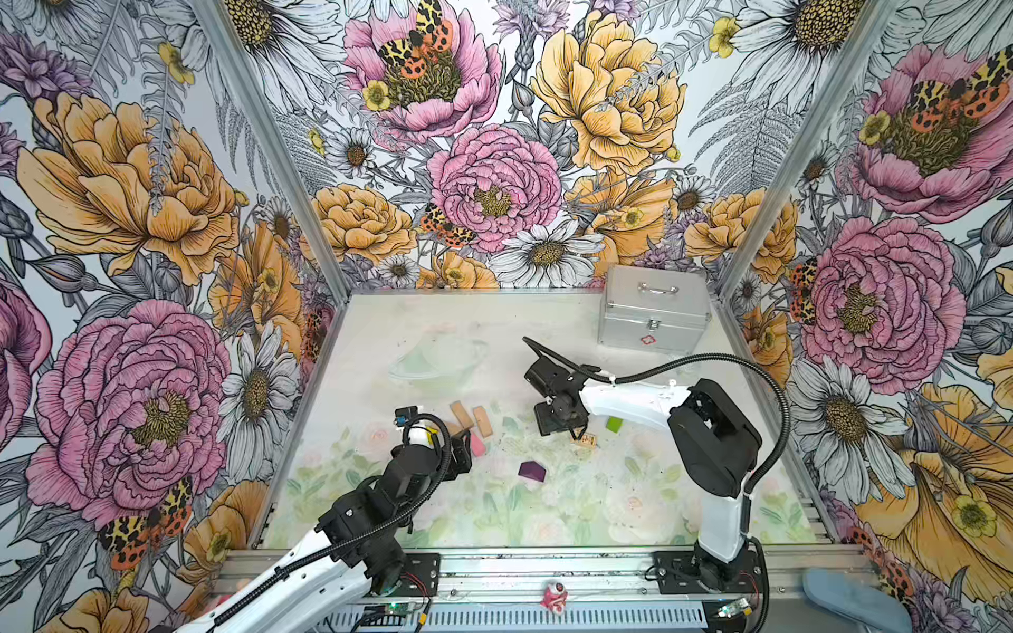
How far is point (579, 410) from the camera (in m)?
0.70
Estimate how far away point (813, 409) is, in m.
0.91
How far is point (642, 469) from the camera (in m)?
0.90
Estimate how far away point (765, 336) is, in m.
1.09
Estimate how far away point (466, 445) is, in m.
0.75
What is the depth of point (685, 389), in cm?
55.3
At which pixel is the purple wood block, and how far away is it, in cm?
(533, 470), 88.3 cm
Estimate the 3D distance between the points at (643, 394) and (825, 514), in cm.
64.7
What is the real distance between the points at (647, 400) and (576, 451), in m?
0.39
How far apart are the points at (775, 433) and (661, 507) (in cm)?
36.1
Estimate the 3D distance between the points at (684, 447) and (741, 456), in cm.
7.2
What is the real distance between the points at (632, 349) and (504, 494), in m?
0.54
